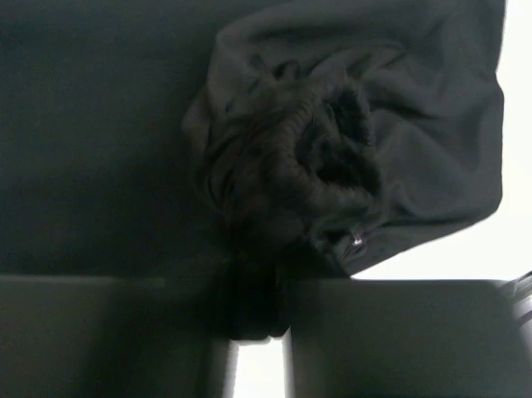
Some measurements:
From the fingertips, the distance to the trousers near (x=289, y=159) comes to 1.3 inches.
